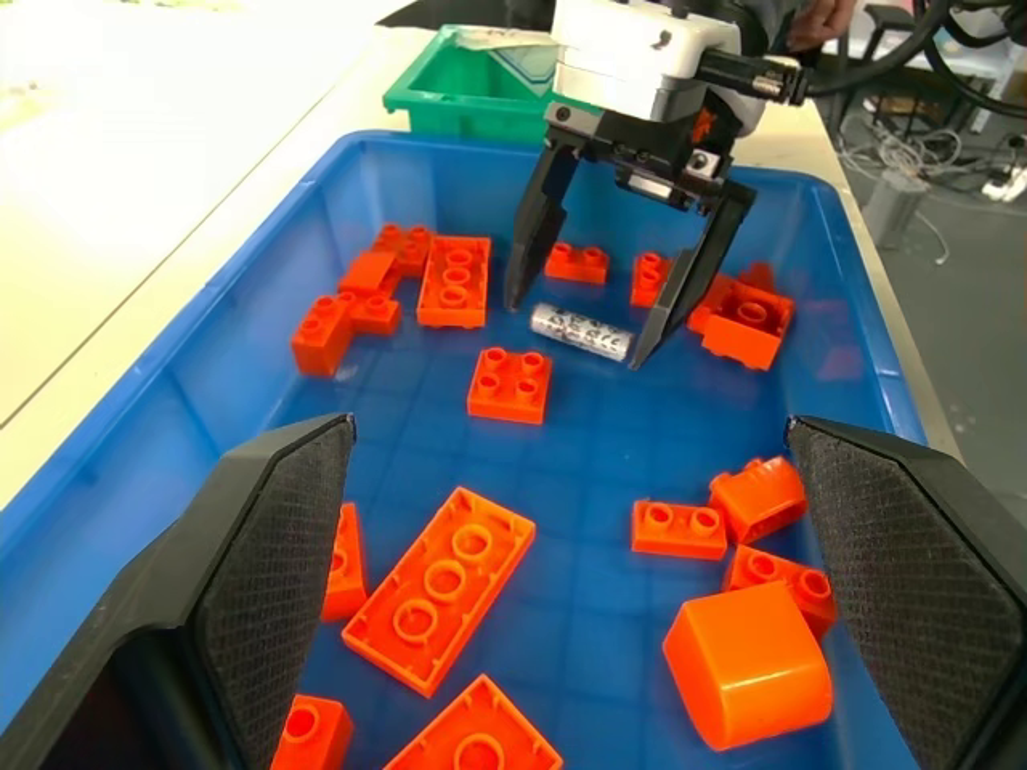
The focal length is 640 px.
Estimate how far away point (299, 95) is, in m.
0.506
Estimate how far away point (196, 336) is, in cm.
20.5
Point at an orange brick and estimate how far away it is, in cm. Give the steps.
Location: (414, 624)
Edge pixels: (384, 668), (492, 503)
Size in pixels = sqrt((492 - 384)**2 + (668 - 503)**2) = 197 px
Real size ~ 6.0 cm
Distance = focal length * real size / size in pixels = 640 * 6.0 / 197 = 19.5 cm
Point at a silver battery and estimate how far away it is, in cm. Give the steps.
Location: (568, 328)
Edge pixels: (532, 314), (627, 348)
Size in pixels = sqrt((627 - 532)**2 + (348 - 314)**2) = 101 px
Real size ~ 4.5 cm
Distance = focal length * real size / size in pixels = 640 * 4.5 / 101 = 28.5 cm
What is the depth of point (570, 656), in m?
0.190
